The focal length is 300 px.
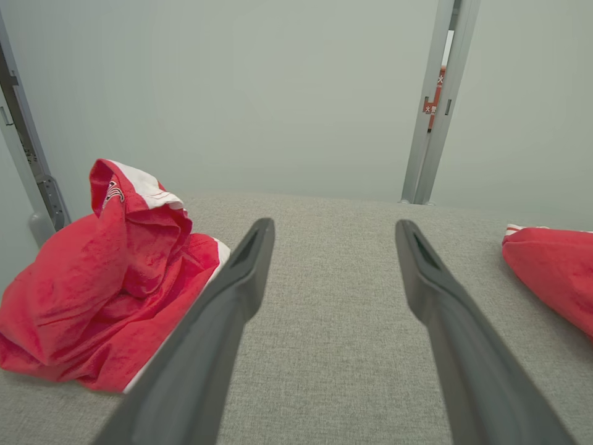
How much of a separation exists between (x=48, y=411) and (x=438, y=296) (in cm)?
26.3

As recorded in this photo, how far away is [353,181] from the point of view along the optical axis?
2.527 feet

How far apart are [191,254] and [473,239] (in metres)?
0.339

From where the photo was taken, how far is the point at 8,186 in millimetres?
595

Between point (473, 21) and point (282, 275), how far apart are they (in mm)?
653

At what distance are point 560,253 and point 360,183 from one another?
1.798 feet

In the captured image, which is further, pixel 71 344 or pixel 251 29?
pixel 251 29

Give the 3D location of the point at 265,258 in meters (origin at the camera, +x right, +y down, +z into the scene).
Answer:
(-0.009, 0.011, 0.093)

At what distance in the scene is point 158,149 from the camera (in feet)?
2.580

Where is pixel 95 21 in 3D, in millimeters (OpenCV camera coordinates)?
(-440, -438, 653)

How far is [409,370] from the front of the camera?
223 millimetres

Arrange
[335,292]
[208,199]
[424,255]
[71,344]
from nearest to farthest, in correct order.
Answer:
[424,255], [71,344], [335,292], [208,199]

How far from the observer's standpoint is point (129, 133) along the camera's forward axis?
77.5 cm

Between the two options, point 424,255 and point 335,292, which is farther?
point 335,292

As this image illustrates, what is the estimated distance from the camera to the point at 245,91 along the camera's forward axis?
2.268 ft

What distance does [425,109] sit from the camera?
663 millimetres

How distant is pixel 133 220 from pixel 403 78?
2.046 ft

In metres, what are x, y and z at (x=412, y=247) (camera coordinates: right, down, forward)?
(0.035, 0.008, 0.089)

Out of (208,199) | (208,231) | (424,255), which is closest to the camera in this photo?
(424,255)

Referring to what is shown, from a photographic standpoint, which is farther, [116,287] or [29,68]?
[29,68]

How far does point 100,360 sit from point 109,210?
0.101m

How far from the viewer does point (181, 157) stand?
0.791m

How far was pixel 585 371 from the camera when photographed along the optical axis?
0.702 ft
